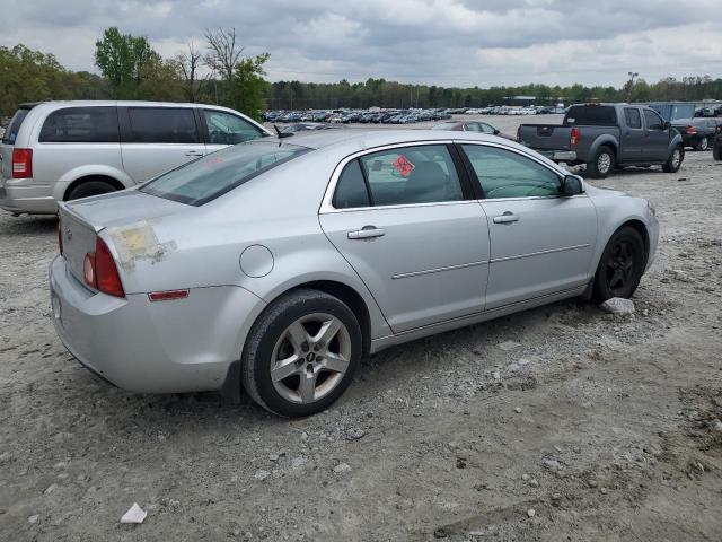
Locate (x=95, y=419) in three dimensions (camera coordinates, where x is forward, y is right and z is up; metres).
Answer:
(3.61, -1.50, -0.84)

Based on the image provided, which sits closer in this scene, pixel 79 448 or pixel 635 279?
pixel 79 448

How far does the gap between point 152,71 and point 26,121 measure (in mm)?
51538

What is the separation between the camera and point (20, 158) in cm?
805

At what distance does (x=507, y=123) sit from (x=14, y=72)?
4747 centimetres

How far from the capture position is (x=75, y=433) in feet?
11.4

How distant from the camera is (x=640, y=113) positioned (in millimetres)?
16156

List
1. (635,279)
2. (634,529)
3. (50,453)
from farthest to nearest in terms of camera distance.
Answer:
(635,279) > (50,453) > (634,529)

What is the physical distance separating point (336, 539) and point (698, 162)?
21879mm

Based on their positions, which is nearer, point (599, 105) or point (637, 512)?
point (637, 512)

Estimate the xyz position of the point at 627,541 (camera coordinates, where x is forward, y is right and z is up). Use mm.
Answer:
(2604, 1091, -1105)

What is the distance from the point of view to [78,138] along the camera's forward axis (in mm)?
8352

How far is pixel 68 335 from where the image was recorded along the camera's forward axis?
11.2 ft

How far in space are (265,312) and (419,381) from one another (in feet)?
4.24

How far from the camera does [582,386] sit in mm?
3986

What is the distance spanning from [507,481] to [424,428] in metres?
0.62

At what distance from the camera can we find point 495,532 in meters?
2.67

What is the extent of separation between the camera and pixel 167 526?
2.72 metres

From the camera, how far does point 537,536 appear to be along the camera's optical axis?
8.64 ft

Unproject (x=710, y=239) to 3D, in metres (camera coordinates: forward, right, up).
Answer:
(8.14, 4.47, 0.40)

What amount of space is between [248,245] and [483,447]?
160cm

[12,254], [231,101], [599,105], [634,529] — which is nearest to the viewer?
[634,529]

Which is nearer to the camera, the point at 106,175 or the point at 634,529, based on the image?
the point at 634,529
